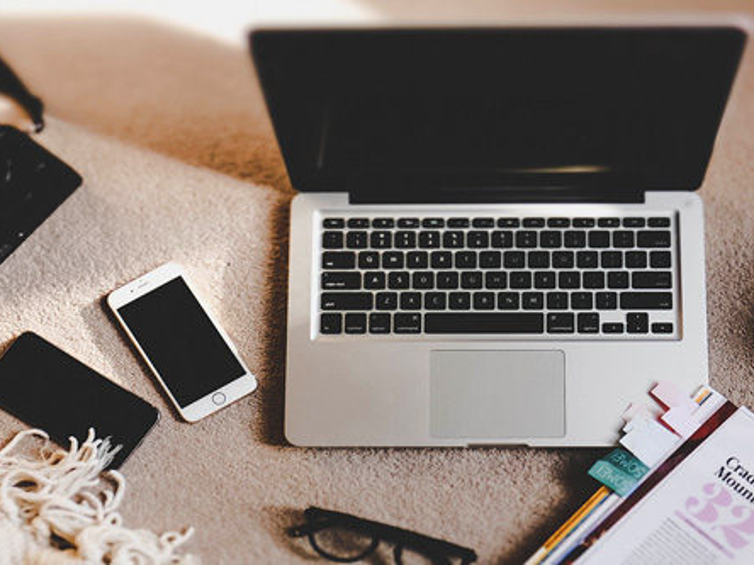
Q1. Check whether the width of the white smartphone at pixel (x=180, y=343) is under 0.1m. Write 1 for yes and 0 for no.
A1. 1

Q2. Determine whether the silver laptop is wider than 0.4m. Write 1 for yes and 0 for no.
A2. 0

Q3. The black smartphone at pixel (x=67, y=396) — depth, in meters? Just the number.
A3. 0.808

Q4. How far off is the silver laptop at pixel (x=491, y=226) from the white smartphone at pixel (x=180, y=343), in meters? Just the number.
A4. 0.252

